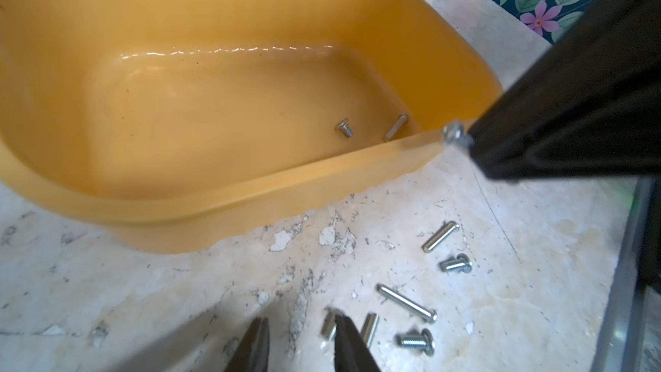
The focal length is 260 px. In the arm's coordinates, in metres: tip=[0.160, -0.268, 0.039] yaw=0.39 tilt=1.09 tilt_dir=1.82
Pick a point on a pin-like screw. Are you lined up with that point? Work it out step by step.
Pin-like screw: pixel (341, 127)
Where the gripper would land if lowered vertically: (289, 337)
Offset right in the picture ≈ 0.033 m
Offset up in the picture ≈ 0.127 m
Picture right, in the arm's axes = (cos(yaw), sin(yaw)) = (cos(0.39), sin(0.39)) = (0.925, 0.380)
Picture up, in the arm's axes = (-sin(yaw), cos(yaw)) = (-0.380, 0.925)
Move = offset right * picture right + offset up * picture up = 0.033 * (0.925, 0.380) + 0.127 * (-0.380, 0.925) = (-0.018, 0.130) m
Goal = tip + move = (0.160, -0.268) + (-0.018, 0.130) = (0.142, -0.138) m
Distance to move = sqrt((-0.018)^2 + 0.130^2) = 0.131 m
Lined up (within 0.02 m)? 0.131 >= 0.02, so no
